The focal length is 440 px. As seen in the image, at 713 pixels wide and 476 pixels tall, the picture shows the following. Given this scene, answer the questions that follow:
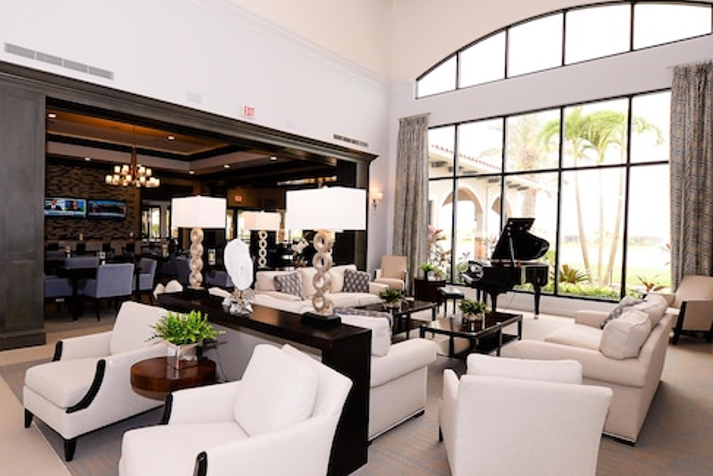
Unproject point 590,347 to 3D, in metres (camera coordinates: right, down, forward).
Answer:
(2.12, 1.01, 4.12)

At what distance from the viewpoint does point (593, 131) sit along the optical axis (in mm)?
8445

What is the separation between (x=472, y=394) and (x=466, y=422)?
165 millimetres

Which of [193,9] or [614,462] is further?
[193,9]

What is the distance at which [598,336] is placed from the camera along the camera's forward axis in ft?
15.1

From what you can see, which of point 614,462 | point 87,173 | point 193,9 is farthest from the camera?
point 87,173

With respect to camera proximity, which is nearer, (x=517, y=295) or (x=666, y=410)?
(x=666, y=410)

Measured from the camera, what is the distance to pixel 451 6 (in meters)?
9.87

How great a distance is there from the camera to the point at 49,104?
530 centimetres

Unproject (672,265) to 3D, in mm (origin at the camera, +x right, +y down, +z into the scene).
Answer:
(4936, 446, 7222)

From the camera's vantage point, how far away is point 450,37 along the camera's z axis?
9.90 metres

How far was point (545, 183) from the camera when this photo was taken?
8992 millimetres

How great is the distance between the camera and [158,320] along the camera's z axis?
3273mm

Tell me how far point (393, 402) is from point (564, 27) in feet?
27.4

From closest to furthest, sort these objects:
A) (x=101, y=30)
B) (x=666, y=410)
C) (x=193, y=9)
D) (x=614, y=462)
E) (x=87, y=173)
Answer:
(x=614, y=462), (x=666, y=410), (x=101, y=30), (x=193, y=9), (x=87, y=173)

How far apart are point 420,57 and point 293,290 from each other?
6.68 meters

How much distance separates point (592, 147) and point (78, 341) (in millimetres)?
8700

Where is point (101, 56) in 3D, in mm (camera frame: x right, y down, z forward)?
(-3345, -2375, 5545)

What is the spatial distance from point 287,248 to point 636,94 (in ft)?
29.8

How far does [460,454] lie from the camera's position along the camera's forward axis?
2.38m

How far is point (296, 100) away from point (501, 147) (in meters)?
4.37

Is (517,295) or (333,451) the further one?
(517,295)

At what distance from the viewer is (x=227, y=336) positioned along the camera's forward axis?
3.73 metres
